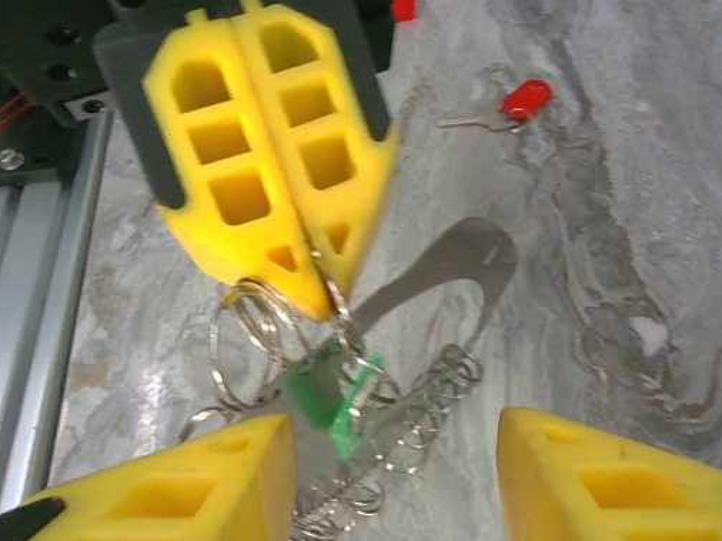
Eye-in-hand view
<question>To push the red key at column 530, row 97 out of the shot without it ever being centred, should the camera turn right or left?
A: right B: left</question>
<answer>B</answer>
<question>If the red key at column 530, row 97 were packed so it is in the same image column as the red block at column 407, row 9, would that mean pushing it right?
A: no B: yes</question>
<answer>A</answer>
